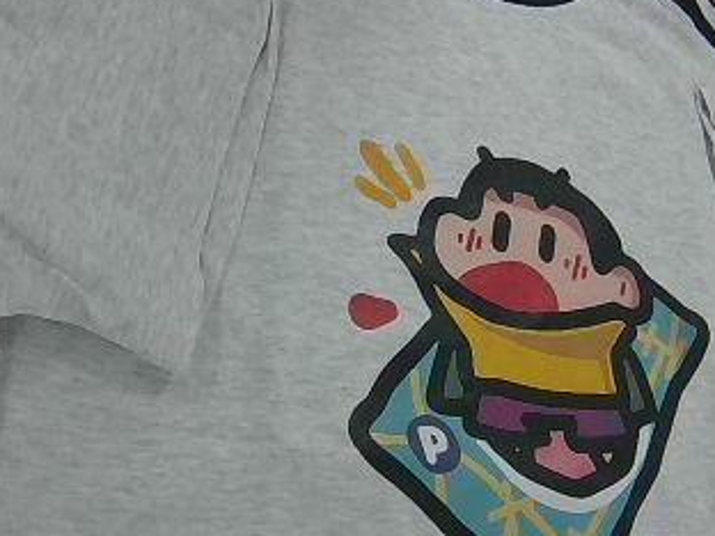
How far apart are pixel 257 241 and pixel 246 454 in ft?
0.275

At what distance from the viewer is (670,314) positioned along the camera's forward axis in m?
0.532

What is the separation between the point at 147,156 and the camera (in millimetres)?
403

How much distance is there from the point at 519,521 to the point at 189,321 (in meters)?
0.164

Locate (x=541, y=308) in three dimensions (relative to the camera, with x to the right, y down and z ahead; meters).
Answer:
(0.085, 0.018, 0.488)

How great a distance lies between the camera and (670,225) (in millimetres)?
553

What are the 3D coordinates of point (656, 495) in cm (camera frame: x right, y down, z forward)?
(13.7, 10.5, 48.9)

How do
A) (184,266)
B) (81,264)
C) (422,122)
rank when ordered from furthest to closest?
(422,122)
(184,266)
(81,264)

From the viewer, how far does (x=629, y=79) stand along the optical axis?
1.879 ft

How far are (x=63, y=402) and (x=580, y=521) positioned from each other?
22.9 cm

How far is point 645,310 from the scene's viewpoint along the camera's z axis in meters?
0.523

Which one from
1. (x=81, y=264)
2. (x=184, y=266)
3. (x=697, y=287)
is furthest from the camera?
(x=697, y=287)

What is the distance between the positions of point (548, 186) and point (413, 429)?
15.2 cm

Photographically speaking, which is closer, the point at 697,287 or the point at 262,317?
the point at 262,317

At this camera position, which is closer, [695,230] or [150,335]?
[150,335]

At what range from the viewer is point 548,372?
0.478 m

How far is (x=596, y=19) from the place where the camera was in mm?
574

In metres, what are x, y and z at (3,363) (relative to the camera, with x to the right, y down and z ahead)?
(-0.116, 0.031, 0.353)

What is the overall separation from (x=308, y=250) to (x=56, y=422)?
12.4cm

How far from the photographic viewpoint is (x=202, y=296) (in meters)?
0.393

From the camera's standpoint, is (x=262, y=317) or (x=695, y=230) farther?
(x=695, y=230)

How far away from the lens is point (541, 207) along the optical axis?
50.8 cm
